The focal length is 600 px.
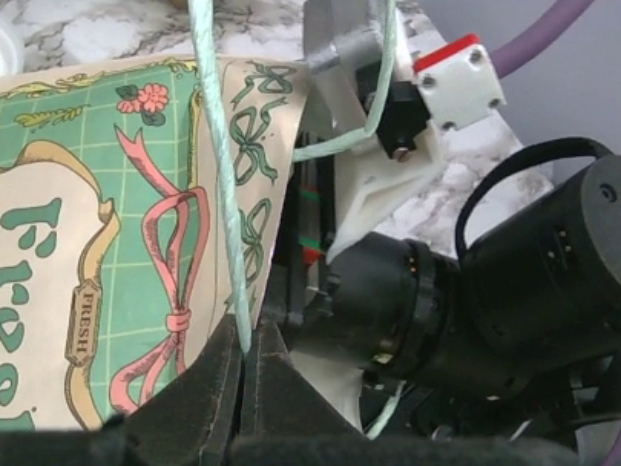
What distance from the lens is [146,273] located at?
17.9cm

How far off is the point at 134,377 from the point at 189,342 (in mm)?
19

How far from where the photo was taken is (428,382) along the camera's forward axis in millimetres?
244

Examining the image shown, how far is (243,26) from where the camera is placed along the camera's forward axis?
55.5cm

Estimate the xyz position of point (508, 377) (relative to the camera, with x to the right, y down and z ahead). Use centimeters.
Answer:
(7.9, 5.9, 24.4)

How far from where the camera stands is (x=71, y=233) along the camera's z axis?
18.8 centimetres

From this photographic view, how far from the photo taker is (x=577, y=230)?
7.08 inches

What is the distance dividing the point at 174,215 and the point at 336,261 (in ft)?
0.21

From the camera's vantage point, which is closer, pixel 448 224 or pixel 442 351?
pixel 442 351

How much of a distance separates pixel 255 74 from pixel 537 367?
142 millimetres

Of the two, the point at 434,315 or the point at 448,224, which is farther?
the point at 448,224

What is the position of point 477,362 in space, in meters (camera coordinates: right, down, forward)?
(0.065, 0.051, 0.238)

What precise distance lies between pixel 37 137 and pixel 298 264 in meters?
0.10

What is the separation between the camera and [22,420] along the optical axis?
167 mm

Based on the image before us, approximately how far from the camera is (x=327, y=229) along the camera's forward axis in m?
0.20

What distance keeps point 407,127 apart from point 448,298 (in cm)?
8.9

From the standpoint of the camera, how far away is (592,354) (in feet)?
0.67

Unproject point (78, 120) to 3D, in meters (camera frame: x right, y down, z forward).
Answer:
(-0.080, -0.039, 0.204)

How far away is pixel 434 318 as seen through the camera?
23.1 cm

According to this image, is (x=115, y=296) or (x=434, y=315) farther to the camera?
(x=434, y=315)

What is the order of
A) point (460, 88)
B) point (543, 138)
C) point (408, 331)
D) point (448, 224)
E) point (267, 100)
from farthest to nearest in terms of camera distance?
point (543, 138) → point (448, 224) → point (408, 331) → point (267, 100) → point (460, 88)

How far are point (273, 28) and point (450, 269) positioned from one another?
15.81 inches

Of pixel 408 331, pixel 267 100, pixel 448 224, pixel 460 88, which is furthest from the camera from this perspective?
pixel 448 224
